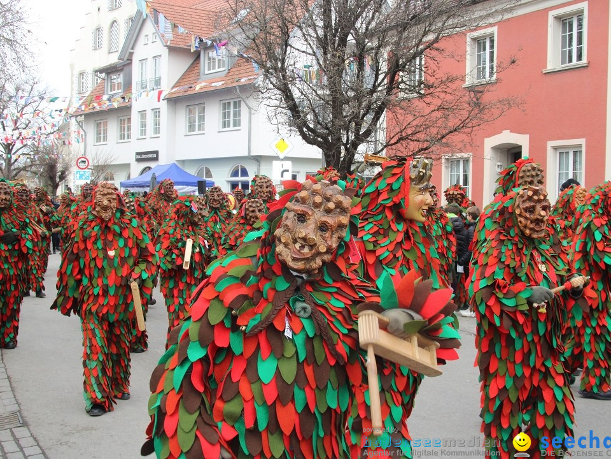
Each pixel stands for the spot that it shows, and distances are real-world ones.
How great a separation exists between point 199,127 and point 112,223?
27.5 m

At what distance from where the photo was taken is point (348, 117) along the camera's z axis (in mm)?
12987

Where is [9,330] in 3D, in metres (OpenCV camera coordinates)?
(-4.03, 1.37, 8.92)

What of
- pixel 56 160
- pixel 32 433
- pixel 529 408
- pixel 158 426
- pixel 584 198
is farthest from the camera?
pixel 56 160

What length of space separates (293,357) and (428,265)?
2.57 metres

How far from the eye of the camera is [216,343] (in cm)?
256

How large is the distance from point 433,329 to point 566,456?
11.8 ft

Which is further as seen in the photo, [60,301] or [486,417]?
[60,301]

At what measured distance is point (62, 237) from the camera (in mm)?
14307

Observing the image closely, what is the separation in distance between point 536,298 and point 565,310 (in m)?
0.74

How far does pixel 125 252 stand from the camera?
6501 millimetres

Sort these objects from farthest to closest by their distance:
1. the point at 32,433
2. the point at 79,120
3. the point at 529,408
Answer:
the point at 79,120 > the point at 32,433 > the point at 529,408

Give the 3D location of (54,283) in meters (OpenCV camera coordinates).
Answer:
(-6.32, 1.35, 16.50)

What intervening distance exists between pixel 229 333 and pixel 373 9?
1171cm

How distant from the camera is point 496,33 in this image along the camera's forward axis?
62.2 ft

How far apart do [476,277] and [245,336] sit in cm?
273

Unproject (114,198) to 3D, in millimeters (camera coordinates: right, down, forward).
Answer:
(-1907, -308, 6527)

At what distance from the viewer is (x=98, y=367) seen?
6.14 meters

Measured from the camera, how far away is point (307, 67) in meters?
14.2

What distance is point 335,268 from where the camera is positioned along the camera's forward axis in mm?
2748

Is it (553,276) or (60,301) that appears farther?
(60,301)

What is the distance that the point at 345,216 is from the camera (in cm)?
263

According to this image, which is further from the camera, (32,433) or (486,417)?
(32,433)
